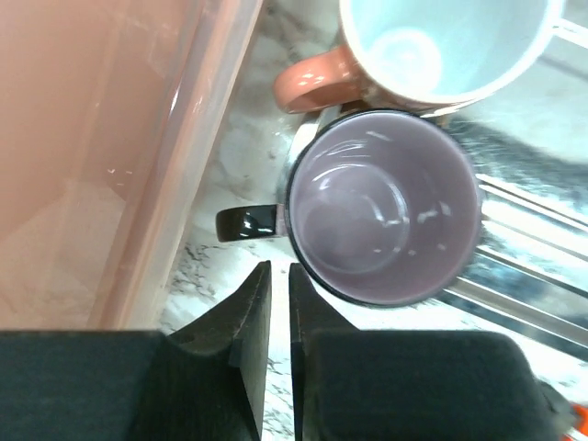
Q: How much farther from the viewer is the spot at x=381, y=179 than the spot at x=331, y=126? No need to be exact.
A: ~8 cm
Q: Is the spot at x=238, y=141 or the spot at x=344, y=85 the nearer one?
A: The spot at x=344, y=85
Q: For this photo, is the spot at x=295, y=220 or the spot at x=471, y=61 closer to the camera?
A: The spot at x=295, y=220
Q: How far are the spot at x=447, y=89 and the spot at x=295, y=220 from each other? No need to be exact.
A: ~13 cm
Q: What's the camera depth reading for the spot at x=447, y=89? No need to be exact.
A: ~21 cm
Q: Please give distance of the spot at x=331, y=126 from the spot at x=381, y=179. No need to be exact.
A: ~10 cm
